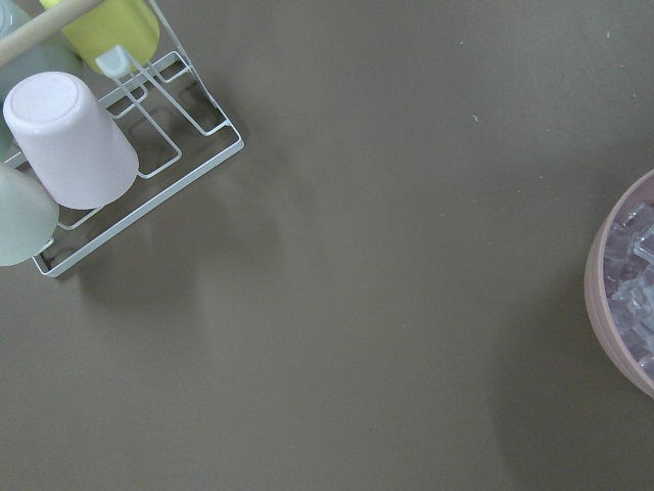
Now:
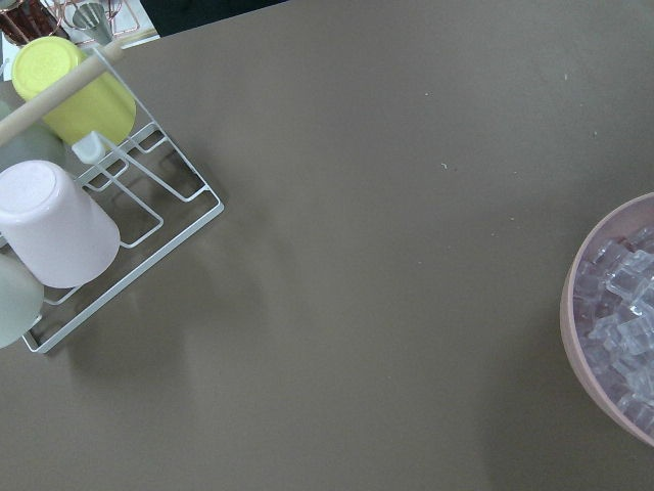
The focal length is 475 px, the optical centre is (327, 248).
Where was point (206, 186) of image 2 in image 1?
[227, 121]
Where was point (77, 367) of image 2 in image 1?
[87, 295]
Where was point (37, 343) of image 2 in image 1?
[47, 267]
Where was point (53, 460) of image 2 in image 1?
[60, 384]
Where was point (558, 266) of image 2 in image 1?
[583, 228]
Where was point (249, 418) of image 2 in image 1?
[259, 357]
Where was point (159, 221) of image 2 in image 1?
[178, 153]
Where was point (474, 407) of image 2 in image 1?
[486, 362]
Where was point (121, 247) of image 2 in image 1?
[137, 176]
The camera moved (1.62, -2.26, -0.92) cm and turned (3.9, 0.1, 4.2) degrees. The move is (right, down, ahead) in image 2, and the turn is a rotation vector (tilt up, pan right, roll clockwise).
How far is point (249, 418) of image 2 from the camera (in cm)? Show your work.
In image 1: (259, 357)
Lens distortion: small
Without the rotation = (259, 357) rotated by (-3.9, -0.1, -4.2) degrees = (266, 396)
Shift in y = 396 − 418 = -22 px
Pixels from centre = 396 − 248 = 148 px
Depth = (focal length × move down − pixels from centre × move ahead) / shift = (475 × (-2.26) − 148 × (-0.92)) / (-22) = (-1073.5 − (-136.16)) / (-22) = -937.34 / (-22) = 42.6 cm
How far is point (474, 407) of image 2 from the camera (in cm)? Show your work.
In image 1: (486, 362)
Lens distortion: small
Without the rotation = (486, 362) rotated by (-3.9, -0.1, -4.2) degrees = (497, 384)
Shift in x = 497 − 474 = 23 px
Pixels from centre = 497 − 327 = 170 px
Depth = (focal length × move right − pixels from centre × move ahead) / shift = (475 × 1.62 − 170 × (-0.92)) / 23 = (769.5 − (-156.4)) / 23 = 925.9 / 23 = 40.3 cm
